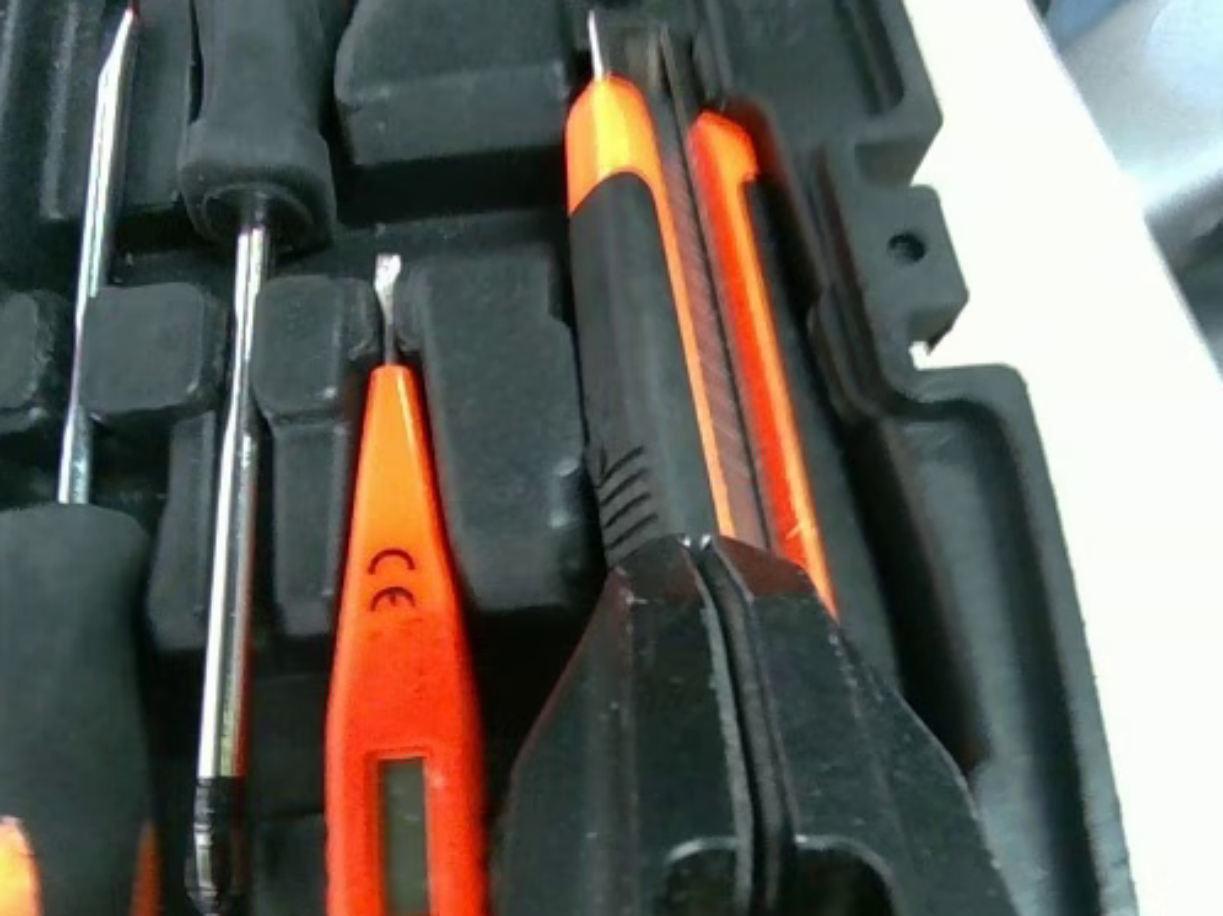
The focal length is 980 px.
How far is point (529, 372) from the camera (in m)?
0.122
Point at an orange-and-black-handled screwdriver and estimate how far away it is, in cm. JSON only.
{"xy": [403, 737], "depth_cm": 10.5}
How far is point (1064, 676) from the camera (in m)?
0.102
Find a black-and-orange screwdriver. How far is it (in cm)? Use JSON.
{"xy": [693, 433], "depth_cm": 10.9}
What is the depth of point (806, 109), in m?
0.136
